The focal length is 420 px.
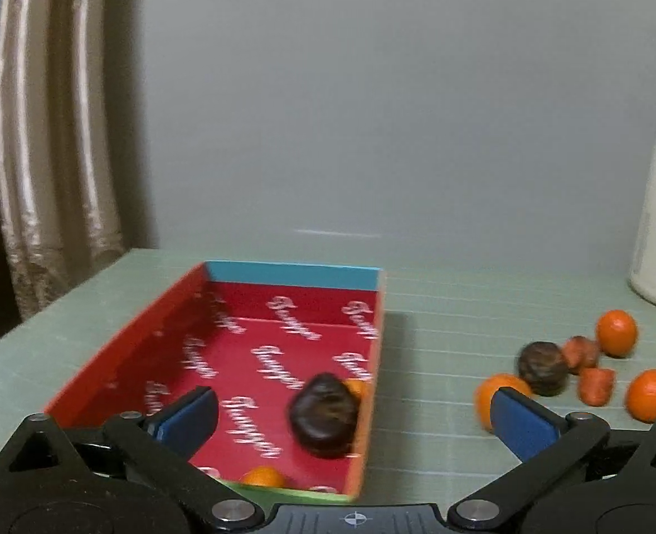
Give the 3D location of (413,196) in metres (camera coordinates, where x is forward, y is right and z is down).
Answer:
(0.533, 0.111, -0.093)

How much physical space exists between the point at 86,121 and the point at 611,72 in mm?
743

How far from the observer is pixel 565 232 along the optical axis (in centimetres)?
49.0

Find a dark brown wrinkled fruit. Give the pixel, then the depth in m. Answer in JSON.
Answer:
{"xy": [326, 423], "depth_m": 0.223}

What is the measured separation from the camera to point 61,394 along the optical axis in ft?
0.609

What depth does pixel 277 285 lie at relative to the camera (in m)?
0.367

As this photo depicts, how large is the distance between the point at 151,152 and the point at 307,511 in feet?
2.182

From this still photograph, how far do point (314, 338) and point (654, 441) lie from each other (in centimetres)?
29.7

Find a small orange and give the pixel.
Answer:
(263,477)

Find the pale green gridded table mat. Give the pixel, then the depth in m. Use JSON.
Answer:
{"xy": [446, 312], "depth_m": 0.394}

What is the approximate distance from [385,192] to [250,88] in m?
0.241

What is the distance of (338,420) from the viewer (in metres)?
0.224

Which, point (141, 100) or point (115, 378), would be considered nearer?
point (115, 378)

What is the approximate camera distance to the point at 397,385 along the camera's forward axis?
29.1 centimetres

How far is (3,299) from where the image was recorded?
58.2 centimetres

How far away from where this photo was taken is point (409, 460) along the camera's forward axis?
22.2 cm

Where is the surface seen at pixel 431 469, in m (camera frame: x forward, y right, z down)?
(0.214, 0.058, 0.117)

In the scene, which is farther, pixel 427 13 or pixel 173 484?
pixel 427 13

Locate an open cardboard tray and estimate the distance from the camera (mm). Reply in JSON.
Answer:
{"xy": [134, 356], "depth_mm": 262}

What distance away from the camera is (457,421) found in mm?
251
